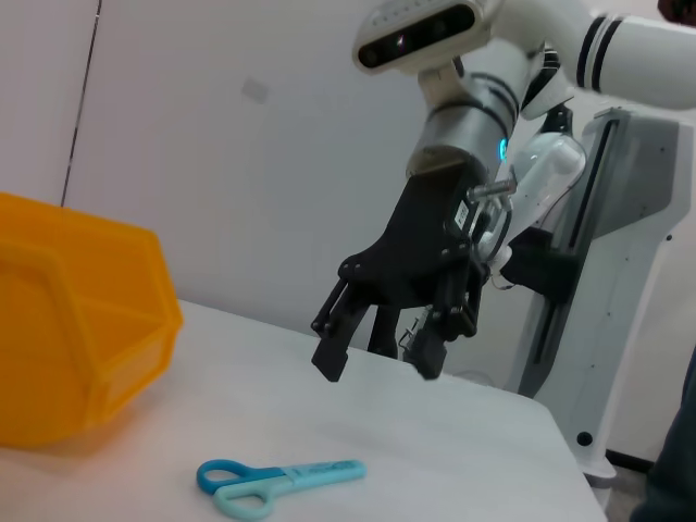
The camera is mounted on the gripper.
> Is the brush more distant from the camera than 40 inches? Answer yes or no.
I can't tell, because I don't see any brush.
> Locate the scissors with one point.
x=276, y=484
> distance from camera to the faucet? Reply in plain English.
No faucet in view, so I can't say.
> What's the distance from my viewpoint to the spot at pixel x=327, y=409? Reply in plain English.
The spot at pixel x=327, y=409 sits about 21.7 inches away.
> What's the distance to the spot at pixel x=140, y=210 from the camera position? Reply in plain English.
Maybe 31.5 inches.
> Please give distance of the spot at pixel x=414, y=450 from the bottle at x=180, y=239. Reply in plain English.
This photo doesn't show any bottle.
